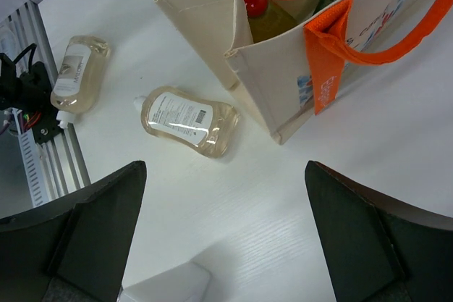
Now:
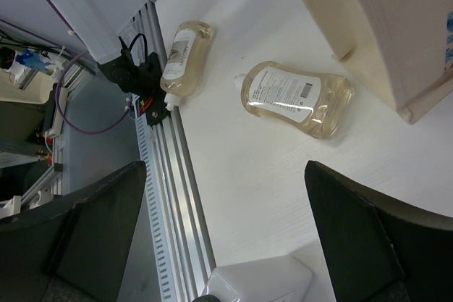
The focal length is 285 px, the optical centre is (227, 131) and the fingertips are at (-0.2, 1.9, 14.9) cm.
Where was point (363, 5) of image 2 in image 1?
[240, 76]
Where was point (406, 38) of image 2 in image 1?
[272, 92]
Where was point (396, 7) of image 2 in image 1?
[263, 76]
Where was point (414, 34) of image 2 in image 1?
[277, 90]
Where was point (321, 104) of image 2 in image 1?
[214, 127]
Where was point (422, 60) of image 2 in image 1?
[284, 103]
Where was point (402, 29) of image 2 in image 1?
[269, 88]
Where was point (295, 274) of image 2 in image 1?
[195, 277]
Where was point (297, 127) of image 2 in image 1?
[194, 149]
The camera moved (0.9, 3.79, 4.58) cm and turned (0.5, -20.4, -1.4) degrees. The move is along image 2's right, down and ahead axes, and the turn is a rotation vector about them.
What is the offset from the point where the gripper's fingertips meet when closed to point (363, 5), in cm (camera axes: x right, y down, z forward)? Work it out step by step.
Same point in image 1: (240, 76)
Lens distortion: small
Without the rotation = (240, 76) rotated by (-0.5, 20.4, 1.4) degrees = (349, 76)
Disparity in y = 76 − 5 = 71 px
Pixels from centre = 76 − 131 = -55 px
Depth = (focal length × move down − pixels from centre × move ahead) / disparity = (285 × 3.79 − (-55) × 4.58) / 71 = (1080.15 − (-251.9)) / 71 = 1332.05 / 71 = 18.8 cm
Right of the camera ≈ 9.0 cm
Down from the camera ≈ -8.4 cm
From the fingertips = (right, down, depth) − fingertips = (9.0, -8.4, 18.8) − (-0.2, 1.9, 14.9) = (9.2, -10.3, 3.9) cm
Would the fingertips close on that exact spot? no
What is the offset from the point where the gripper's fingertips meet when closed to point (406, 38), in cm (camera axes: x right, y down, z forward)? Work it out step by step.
Same point in image 1: (272, 92)
Lens distortion: small
Without the rotation = (272, 92) rotated by (-0.5, 20.4, 1.4) degrees = (388, 92)
Disparity in y = 92 − 38 = 54 px
Pixels from centre = 92 − 131 = -39 px
Depth = (focal length × move down − pixels from centre × move ahead) / disparity = (285 × 3.79 − (-39) × 4.58) / 54 = (1080.15 − (-178.62)) / 54 = 1258.77 / 54 = 23.3 cm
Right of the camera ≈ 14.8 cm
Down from the camera ≈ -7.7 cm
From the fingertips = (right, down, depth) − fingertips = (14.8, -7.7, 23.3) − (-0.2, 1.9, 14.9) = (15.0, -9.6, 8.4) cm
Would the fingertips close on that exact spot? no
